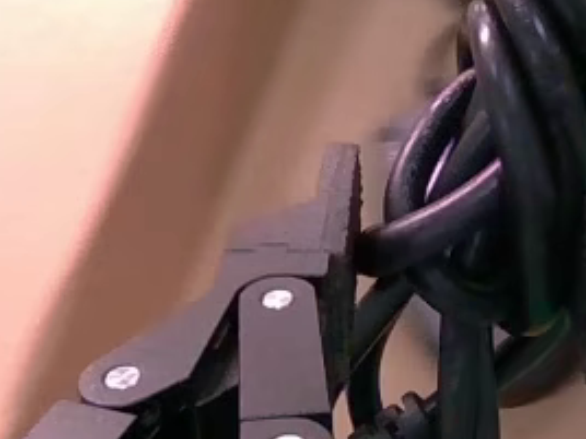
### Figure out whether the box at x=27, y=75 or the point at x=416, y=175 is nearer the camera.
the point at x=416, y=175

